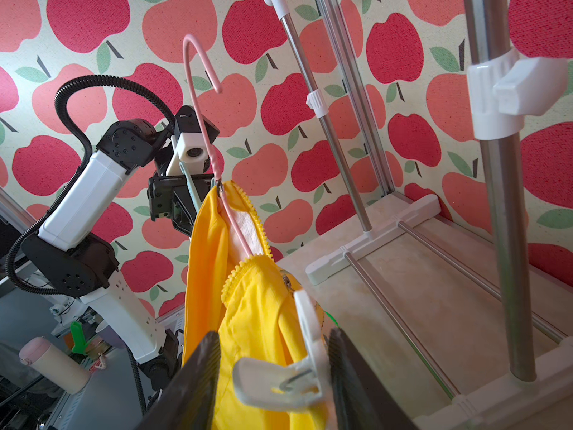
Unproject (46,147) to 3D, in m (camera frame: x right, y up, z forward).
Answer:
(-0.644, 0.169, 0.598)

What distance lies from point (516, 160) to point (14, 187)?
102.3 centimetres

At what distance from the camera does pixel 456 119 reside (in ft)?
1.612

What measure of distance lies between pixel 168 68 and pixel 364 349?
0.757 metres

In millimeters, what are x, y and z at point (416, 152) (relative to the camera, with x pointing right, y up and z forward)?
(338, 153, 649)

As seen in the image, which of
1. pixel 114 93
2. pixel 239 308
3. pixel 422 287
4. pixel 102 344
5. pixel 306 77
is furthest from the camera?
pixel 102 344

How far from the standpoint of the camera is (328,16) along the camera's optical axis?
23.98 inches

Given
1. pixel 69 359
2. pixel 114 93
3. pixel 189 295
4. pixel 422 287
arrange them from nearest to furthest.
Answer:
pixel 189 295 → pixel 422 287 → pixel 114 93 → pixel 69 359

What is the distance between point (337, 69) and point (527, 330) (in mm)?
638

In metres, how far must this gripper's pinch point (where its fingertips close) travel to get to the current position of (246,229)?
0.124

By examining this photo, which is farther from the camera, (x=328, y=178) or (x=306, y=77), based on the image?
(x=328, y=178)

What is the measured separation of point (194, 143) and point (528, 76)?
10.58 inches

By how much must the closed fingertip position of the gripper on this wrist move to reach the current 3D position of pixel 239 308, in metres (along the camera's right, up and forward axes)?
(-0.028, -0.013, 0.072)

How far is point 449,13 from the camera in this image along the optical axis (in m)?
0.402

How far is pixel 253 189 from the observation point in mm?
776

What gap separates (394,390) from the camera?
0.419 m

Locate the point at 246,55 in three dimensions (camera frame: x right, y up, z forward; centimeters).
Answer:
(-10.6, 39.5, 61.9)

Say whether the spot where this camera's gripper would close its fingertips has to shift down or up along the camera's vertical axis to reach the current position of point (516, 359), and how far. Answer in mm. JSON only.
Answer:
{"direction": "down", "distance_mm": 111}

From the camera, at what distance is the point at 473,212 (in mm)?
574

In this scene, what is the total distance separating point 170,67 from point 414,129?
0.633 metres

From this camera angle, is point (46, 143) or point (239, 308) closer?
point (239, 308)

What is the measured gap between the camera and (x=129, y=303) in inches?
18.31

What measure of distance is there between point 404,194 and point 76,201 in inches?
32.89

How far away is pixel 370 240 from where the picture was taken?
0.654m

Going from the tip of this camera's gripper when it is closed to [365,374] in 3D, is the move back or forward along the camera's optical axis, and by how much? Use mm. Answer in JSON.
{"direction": "back", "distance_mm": 24}

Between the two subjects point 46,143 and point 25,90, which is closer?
point 25,90

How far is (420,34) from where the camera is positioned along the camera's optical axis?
46.5cm
